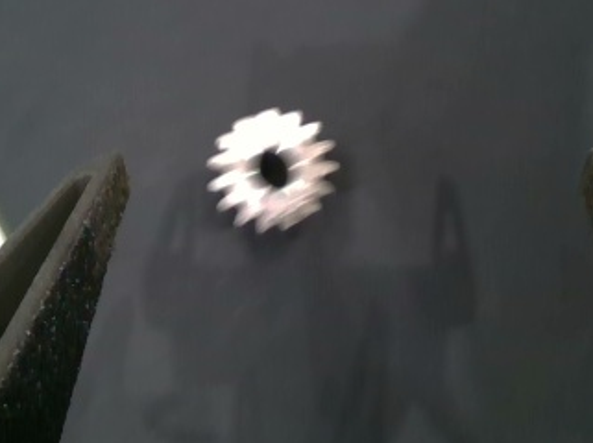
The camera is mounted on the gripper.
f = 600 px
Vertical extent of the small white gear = 0.6 in
